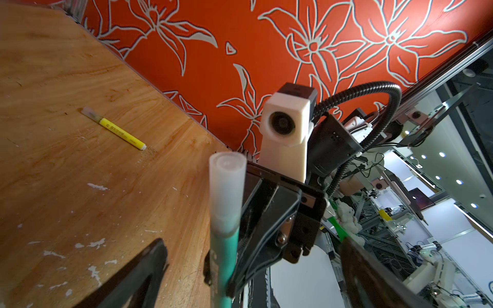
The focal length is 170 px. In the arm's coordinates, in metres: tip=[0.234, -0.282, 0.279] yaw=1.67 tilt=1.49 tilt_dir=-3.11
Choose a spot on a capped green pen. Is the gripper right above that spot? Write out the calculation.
Capped green pen: pixel (223, 261)
Spot straight below the gripper: (235, 257)
Offset right in the image: about -0.009 m
Offset up in the image: about -0.005 m
Image right, in the arm's axes = (cos(yaw), sin(yaw)) = (cos(1.67), sin(1.67)) = (-0.099, 0.995)
Image up, in the arm's axes = (-sin(yaw), cos(yaw)) = (-0.995, -0.099)
Move = offset right * image right + offset up * image up = -0.009 * (-0.099, 0.995) + (-0.005) * (-0.995, -0.099) = (0.006, -0.008) m
Target = tip + move = (0.234, -0.282) + (0.006, -0.008) = (0.240, -0.290) m
Distance to move = sqrt(0.006^2 + (-0.008)^2) = 0.010 m
Lined up (within 0.02 m)? 0.010 < 0.02, so yes
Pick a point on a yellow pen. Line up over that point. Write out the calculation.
Yellow pen: pixel (121, 132)
Spot straight below the gripper: (235, 257)
Offset right in the image: about -0.161 m
Offset up in the image: about 0.292 m
Image right, in the arm's axes = (cos(yaw), sin(yaw)) = (cos(1.67), sin(1.67)) = (-0.099, 0.995)
Image up, in the arm's axes = (-sin(yaw), cos(yaw)) = (-0.995, -0.099)
Move = offset right * image right + offset up * image up = -0.161 * (-0.099, 0.995) + 0.292 * (-0.995, -0.099) = (-0.275, -0.189) m
Target = tip + move = (0.234, -0.282) + (-0.275, -0.189) = (-0.041, -0.471) m
Distance to move = sqrt((-0.275)^2 + (-0.189)^2) = 0.334 m
Lined up already (within 0.02 m)? 0.334 >= 0.02, so no
